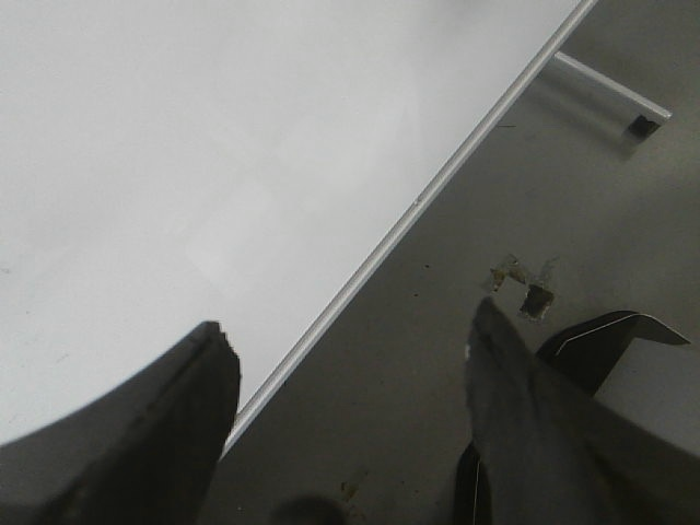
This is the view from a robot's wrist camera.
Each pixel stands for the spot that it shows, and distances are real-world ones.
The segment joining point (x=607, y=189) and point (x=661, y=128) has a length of 17.6 centimeters.
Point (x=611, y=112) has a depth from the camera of 113.9 centimeters.
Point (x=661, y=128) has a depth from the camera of 111.2 centimeters.
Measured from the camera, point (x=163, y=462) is 7.9 centimeters away.
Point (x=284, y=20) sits 34.9 centimeters from the camera.
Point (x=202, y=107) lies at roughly 33.7 centimeters from the camera.
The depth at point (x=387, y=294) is 107.0 centimeters.
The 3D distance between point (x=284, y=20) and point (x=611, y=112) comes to 99.4 centimeters.
